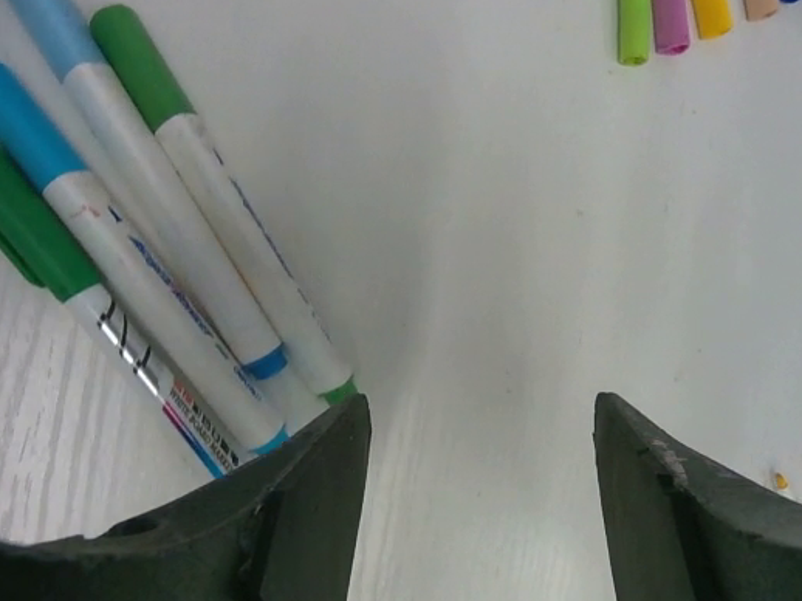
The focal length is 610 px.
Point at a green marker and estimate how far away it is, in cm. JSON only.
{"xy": [119, 34], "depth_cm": 15.4}
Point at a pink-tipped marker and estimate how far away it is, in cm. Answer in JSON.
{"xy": [671, 20], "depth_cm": 23.9}
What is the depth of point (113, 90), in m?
0.15
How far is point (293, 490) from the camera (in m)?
0.09
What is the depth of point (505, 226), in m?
0.22
